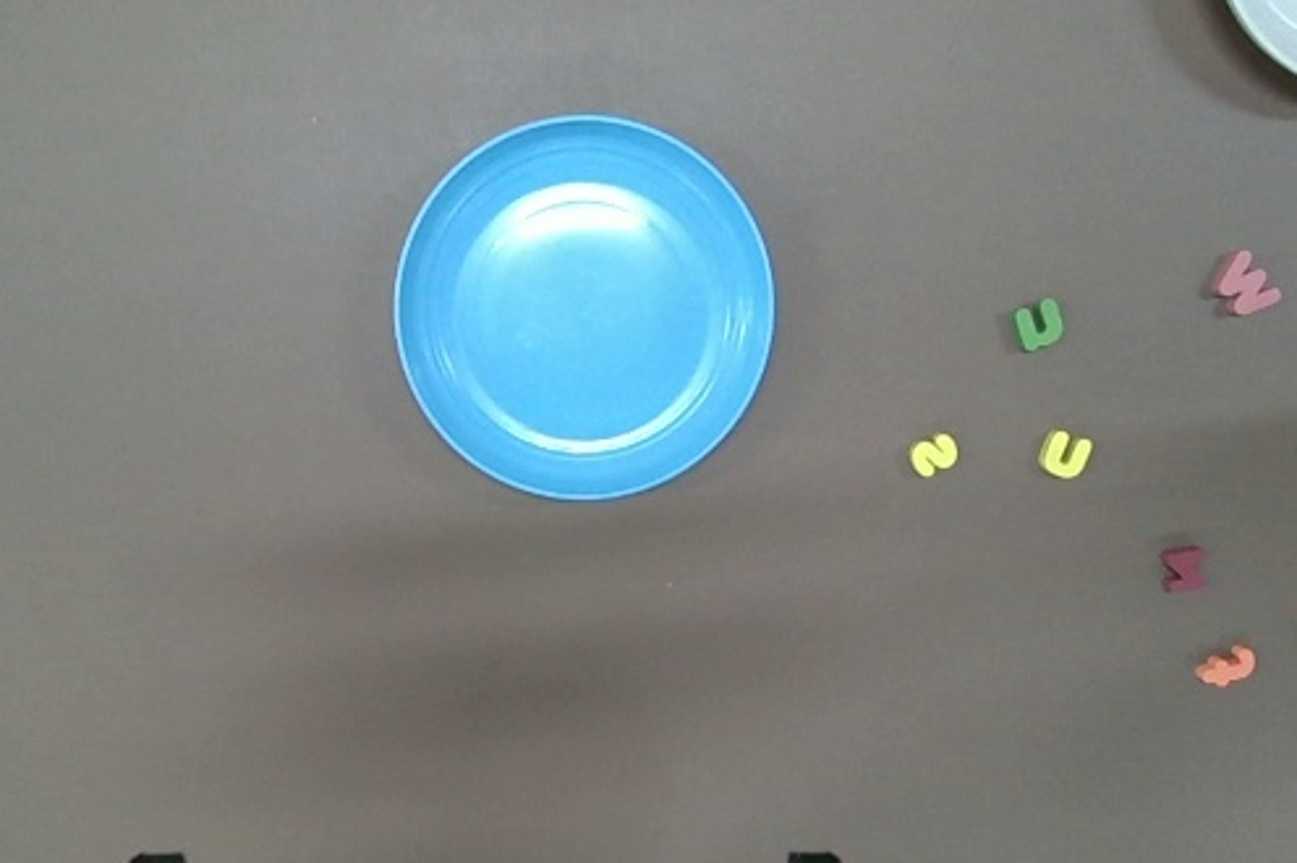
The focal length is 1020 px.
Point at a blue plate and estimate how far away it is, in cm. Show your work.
Position in the image: (584, 283)
Opposite edges: (584, 116), (584, 498)
Size in pixels = 498 − 116 = 382 px
True size ≈ 19.7 cm
Distance from the camera = focal length × true size ÷ size in pixels = 1020 × 19.7 ÷ 382 = 52.6 cm
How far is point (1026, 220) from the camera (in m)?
0.541
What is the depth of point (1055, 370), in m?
0.558
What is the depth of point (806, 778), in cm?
60.7
